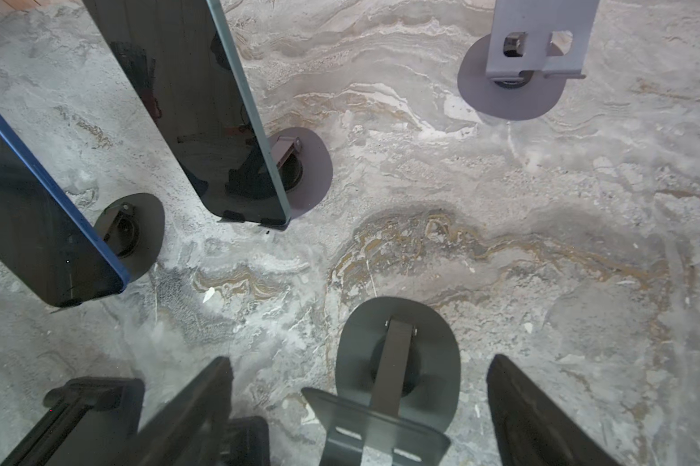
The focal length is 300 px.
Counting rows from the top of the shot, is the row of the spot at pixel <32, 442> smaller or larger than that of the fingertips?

The row number is larger for the spot at pixel <32, 442>.

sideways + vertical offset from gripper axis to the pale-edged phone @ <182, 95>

Adjust 99 mm to the left and 63 mm up.

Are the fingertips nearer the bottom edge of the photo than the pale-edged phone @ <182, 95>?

Yes.

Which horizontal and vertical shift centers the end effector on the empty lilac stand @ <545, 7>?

Move 112 mm to the right and 106 mm up to align with the empty lilac stand @ <545, 7>.

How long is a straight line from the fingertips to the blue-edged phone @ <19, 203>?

Distance is 262 mm.

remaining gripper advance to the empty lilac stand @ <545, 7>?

Around 155 mm to go.

